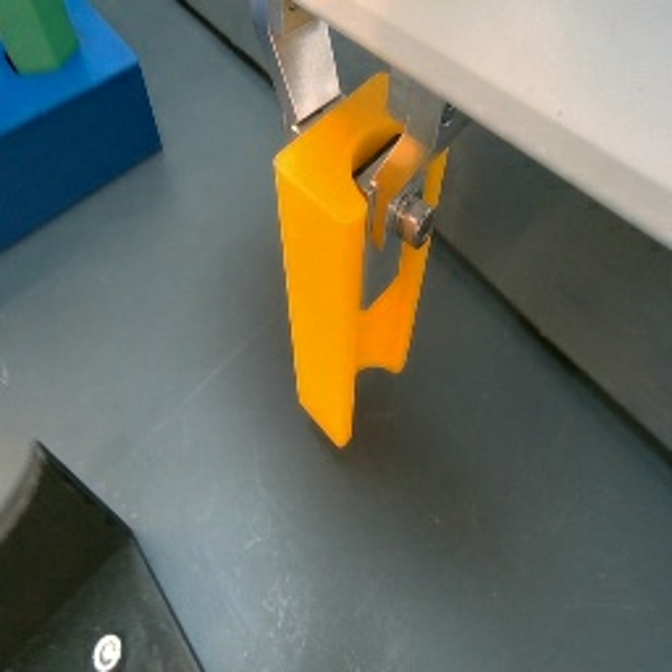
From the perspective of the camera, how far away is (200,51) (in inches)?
13.70

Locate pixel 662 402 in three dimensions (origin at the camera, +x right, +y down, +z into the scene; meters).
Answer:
(0.163, 0.025, 0.198)

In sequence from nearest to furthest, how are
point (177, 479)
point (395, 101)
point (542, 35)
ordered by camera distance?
point (542, 35), point (395, 101), point (177, 479)

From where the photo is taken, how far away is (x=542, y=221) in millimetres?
223

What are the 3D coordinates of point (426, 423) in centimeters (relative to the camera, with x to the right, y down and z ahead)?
(5.0, 3.4, 21.0)

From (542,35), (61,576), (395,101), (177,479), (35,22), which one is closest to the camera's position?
(542,35)

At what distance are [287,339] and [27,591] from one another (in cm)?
13.6

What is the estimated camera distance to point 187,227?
0.859ft

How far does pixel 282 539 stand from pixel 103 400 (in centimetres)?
10.8

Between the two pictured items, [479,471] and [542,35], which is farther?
[479,471]

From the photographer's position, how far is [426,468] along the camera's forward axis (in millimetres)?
200

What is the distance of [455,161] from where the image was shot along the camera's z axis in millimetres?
246

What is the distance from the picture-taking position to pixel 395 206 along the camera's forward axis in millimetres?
117

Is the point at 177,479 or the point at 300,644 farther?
the point at 177,479

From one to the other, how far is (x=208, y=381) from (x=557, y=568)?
0.18 metres

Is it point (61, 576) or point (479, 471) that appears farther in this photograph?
point (479, 471)

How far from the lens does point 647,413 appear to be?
20.1cm

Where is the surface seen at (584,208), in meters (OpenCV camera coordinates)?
(0.133, -0.050, 0.212)

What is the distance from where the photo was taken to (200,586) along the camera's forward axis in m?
0.17

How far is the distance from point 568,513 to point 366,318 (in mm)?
120

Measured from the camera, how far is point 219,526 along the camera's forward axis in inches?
7.29

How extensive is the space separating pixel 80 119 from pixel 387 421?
0.22 m

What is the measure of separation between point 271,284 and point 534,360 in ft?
0.50
